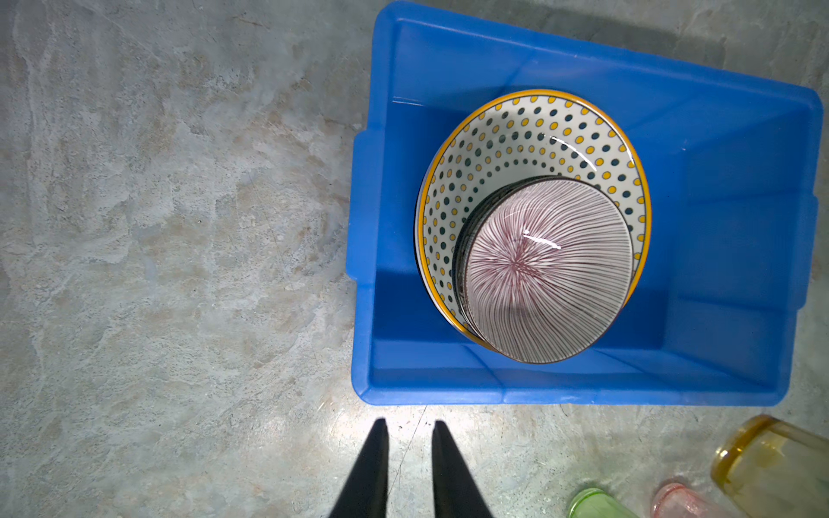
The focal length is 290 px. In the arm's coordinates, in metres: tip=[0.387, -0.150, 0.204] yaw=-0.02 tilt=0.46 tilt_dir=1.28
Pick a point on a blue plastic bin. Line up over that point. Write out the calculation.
Blue plastic bin: pixel (723, 134)
Going straight down, the gripper lands at: (379, 316)
Error right in the image ~ 0.332 m
Error up in the image ~ 0.167 m
Image right, in the arm's axes = (cos(yaw), sin(yaw)) = (cos(-0.02), sin(-0.02)) = (1.000, -0.020)
Image up, in the arm's axes = (-sin(yaw), cos(yaw)) = (0.020, 1.000)
Move = error right * image right + error up * image up = 0.332 * (1.000, -0.020) + 0.167 * (0.020, 1.000) = (0.335, 0.160) m
New position = tip + move = (0.387, -0.150) + (0.335, 0.160) = (0.722, 0.010) m
Length of the move = sqrt(0.335**2 + 0.160**2) = 0.371 m
Lined up before the move (within 0.02 m)? 0.371 >= 0.02, so no
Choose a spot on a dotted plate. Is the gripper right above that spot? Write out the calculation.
Dotted plate: pixel (536, 132)
Going straight down, the gripper lands at: (379, 316)
Error right in the image ~ 0.135 m
Error up in the image ~ 0.157 m
Image right, in the arm's axes = (cos(yaw), sin(yaw)) = (cos(-0.02), sin(-0.02)) = (1.000, -0.020)
Image up, in the arm's axes = (-sin(yaw), cos(yaw)) = (0.020, 1.000)
Move = error right * image right + error up * image up = 0.135 * (1.000, -0.020) + 0.157 * (0.020, 1.000) = (0.138, 0.154) m
New position = tip + move = (0.387, -0.150) + (0.138, 0.154) = (0.525, 0.004) m
Length of the move = sqrt(0.138**2 + 0.154**2) = 0.207 m
Lined up (within 0.02 m)? 0.207 >= 0.02, so no
